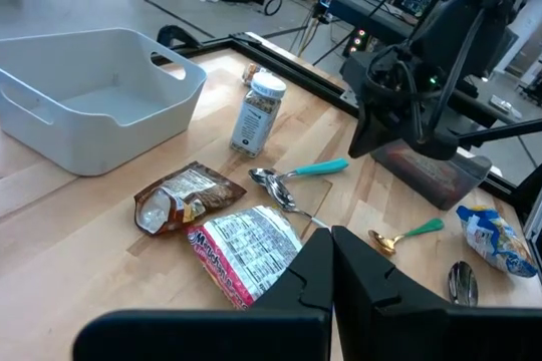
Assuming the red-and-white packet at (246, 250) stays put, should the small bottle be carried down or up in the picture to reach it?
down
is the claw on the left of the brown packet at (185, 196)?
No.
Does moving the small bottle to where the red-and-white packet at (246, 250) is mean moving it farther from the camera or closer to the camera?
closer
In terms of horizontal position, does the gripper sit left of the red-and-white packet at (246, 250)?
No.
